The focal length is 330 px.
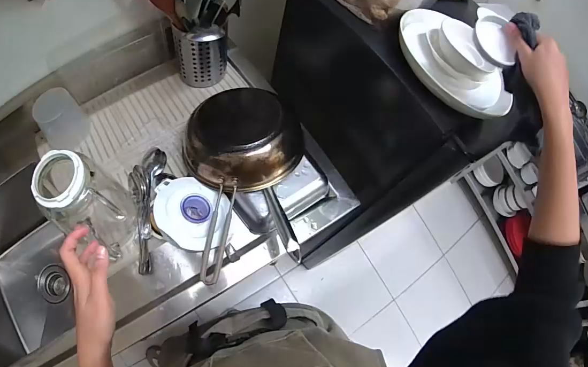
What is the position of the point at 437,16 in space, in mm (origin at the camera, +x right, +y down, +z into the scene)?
(316, -366, 594)

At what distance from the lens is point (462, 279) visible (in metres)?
1.568

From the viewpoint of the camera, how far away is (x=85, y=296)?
0.874ft

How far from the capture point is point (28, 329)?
0.667 meters

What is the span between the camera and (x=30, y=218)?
0.716 metres

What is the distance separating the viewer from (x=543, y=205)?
0.945 ft

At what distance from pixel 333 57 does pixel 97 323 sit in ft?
2.453

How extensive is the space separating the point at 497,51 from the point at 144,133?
2.203 ft

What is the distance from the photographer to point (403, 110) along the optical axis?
0.717 metres

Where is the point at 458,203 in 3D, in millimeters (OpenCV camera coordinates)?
(949, 85, 1721)

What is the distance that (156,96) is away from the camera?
709 millimetres

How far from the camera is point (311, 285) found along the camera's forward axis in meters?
1.426

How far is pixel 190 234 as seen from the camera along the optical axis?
0.546 meters

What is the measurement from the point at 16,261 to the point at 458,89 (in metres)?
1.211

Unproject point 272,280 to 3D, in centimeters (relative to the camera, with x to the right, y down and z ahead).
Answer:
(-9.2, 42.1, 138.6)
